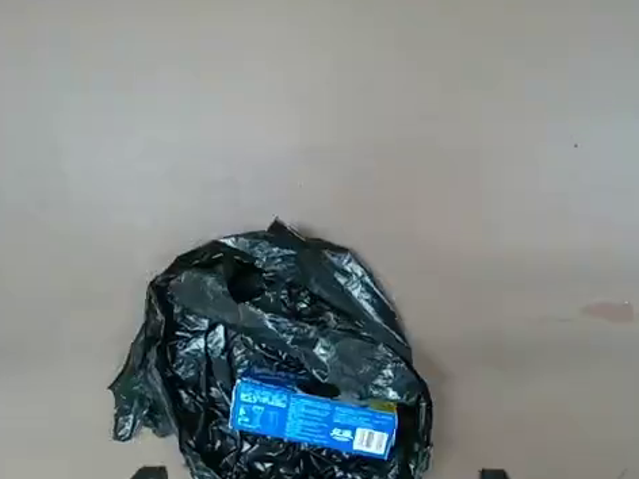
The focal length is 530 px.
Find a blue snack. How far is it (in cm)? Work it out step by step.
Pixel: (313, 417)
Edges: (232, 404), (395, 433)
Size in pixels = √((395 - 232)² + (433 - 404)²) = 166 px
Real size ≈ 17.7 cm
Distance from the camera = focal length · real size / size in pixels = 530 · 17.7 / 166 = 56.5 cm
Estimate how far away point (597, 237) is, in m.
0.588
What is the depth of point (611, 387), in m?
0.621
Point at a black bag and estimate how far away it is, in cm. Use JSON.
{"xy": [298, 301], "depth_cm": 51.6}
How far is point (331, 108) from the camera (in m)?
0.563
